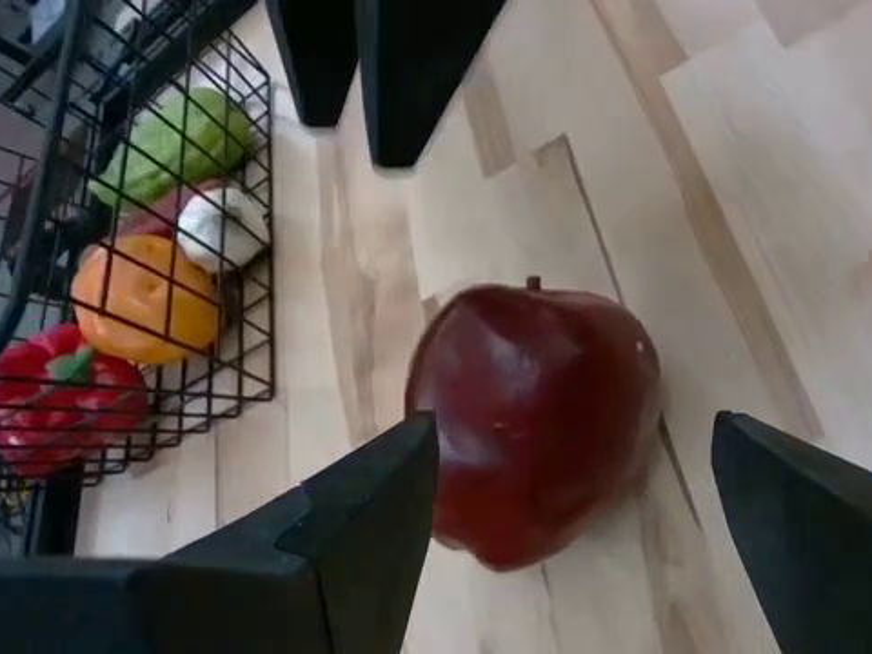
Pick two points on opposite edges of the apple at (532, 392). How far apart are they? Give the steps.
Physical size ≈ 7.2 cm
Edges: (508, 286), (568, 543)
Size in the image = sqrt((568 - 508)^2 + (543 - 286)^2) = 264 px
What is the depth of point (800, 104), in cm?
20.4
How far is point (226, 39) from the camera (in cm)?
42.0
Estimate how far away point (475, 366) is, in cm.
15.0
